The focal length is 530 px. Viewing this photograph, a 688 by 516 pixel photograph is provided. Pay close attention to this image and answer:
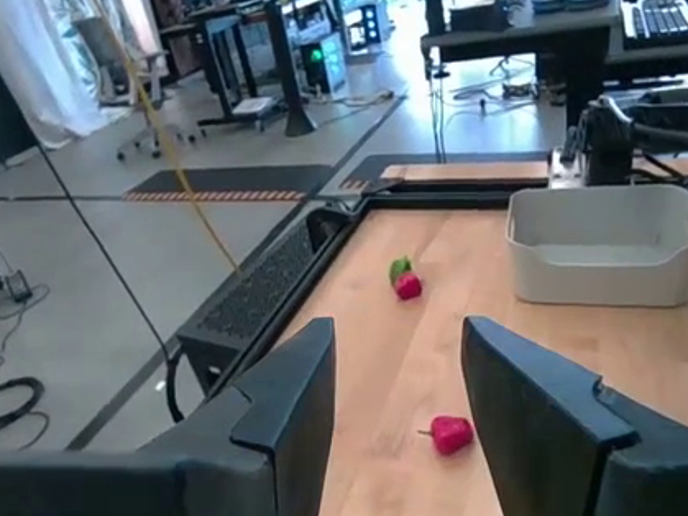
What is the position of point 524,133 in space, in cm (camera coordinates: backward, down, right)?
(-318.8, -74.8, 109.0)

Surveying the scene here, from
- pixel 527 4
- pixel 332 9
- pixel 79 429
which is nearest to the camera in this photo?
pixel 527 4

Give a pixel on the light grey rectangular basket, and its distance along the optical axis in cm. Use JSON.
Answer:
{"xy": [605, 244], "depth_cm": 64.9}

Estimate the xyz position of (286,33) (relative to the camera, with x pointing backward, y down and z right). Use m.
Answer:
(-4.062, -1.713, -0.438)

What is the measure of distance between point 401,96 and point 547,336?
4.298 m

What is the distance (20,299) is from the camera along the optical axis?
9.137 ft

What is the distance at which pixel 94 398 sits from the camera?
1.983 metres

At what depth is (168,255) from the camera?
2.879 m

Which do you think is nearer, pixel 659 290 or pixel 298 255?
pixel 659 290

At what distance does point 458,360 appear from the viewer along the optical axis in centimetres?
54.4

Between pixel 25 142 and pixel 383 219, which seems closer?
pixel 383 219

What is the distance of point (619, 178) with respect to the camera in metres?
0.711

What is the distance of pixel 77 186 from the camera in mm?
4251

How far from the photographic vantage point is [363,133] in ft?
12.997

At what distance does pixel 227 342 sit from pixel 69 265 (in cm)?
229.5

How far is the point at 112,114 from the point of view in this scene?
555.3 centimetres

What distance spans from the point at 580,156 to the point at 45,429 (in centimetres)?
196.1

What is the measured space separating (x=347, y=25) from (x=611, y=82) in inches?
175.01
